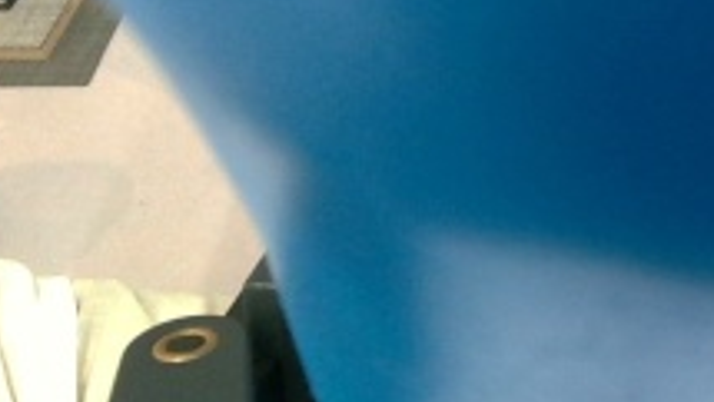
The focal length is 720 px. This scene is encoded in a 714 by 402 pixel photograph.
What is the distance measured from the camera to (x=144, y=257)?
1415 mm

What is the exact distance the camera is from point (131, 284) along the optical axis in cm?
138.3

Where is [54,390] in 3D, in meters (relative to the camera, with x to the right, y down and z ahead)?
(-0.151, 0.096, 0.408)

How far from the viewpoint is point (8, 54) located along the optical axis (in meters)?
1.862

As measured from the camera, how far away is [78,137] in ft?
5.443

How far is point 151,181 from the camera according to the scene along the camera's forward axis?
5.057ft

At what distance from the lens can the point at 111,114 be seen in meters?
1.691

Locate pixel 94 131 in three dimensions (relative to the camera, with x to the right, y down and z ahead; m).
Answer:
(-0.547, -0.152, 1.667)

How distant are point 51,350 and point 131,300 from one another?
52mm

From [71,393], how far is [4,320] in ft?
0.202

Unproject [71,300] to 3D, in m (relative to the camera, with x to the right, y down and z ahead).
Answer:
(-0.161, 0.057, 0.456)

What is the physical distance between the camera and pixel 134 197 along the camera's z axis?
1518 millimetres

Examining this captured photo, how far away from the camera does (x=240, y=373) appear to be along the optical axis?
0.075 m

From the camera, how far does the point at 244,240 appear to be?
1.394m
